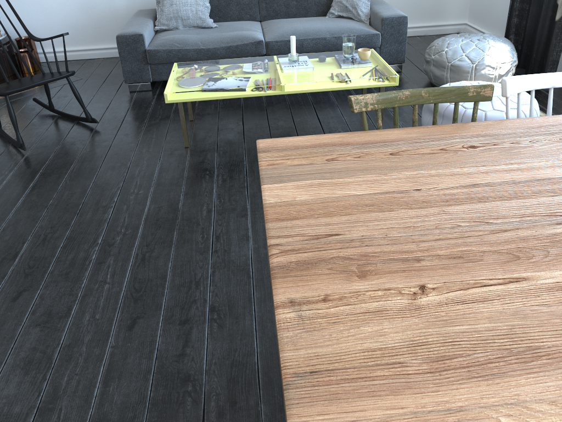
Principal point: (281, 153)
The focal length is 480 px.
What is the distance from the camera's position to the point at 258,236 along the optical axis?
223 centimetres

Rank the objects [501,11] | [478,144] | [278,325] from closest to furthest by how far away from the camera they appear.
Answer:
[278,325]
[478,144]
[501,11]

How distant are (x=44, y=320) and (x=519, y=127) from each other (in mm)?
1803

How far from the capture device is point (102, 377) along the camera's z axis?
159 centimetres

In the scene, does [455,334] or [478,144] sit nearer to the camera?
[455,334]

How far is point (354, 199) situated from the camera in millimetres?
1174

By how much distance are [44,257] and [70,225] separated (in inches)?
9.5

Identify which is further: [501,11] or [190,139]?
[501,11]

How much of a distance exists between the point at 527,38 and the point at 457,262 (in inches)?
140

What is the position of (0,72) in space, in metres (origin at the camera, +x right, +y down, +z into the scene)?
(-2.60, -0.74, 4.47)

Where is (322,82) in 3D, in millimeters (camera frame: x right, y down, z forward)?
(259, -435, 2982)

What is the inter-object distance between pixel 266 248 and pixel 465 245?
1248 millimetres

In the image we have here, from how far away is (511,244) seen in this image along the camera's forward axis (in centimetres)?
100

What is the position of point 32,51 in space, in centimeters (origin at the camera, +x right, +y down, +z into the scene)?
(-237, -97, 461)

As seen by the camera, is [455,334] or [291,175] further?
[291,175]

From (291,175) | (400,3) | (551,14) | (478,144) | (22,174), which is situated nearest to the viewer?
(291,175)

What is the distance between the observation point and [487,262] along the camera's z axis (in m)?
0.96

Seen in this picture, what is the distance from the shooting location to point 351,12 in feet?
14.3

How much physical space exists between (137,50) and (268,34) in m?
1.08

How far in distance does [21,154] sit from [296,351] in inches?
113

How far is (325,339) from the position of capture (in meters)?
0.81

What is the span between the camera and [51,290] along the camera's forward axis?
1966 millimetres

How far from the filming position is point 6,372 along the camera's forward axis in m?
1.63
